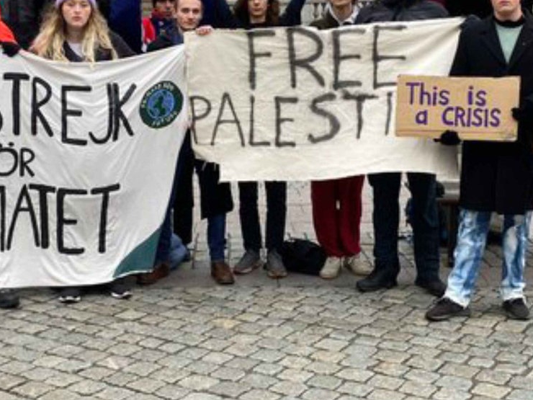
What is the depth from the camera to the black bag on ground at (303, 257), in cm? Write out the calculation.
Edges: (281, 256), (325, 256)
Actual span across the line of sight: about 33.3 cm
Span in the image = 325 - 281 = 44 px
Focal length: about 830 px
Distance = focal length * actual span / span in the image = 830 * 33.3 / 44 = 628.2 cm
